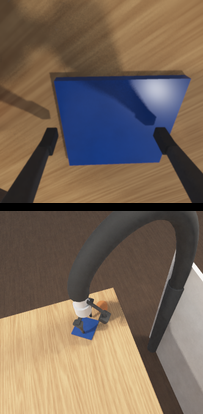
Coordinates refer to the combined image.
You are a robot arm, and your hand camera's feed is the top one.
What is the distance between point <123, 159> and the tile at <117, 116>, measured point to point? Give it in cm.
Somewhere around 6.0 cm.

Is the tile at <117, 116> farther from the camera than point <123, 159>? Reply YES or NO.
NO

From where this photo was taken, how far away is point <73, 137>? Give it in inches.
Around 5.0 in.

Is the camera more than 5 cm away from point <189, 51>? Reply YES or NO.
YES

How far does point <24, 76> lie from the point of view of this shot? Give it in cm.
About 10.1 cm from the camera.

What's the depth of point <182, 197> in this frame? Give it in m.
0.220 m, roughly.

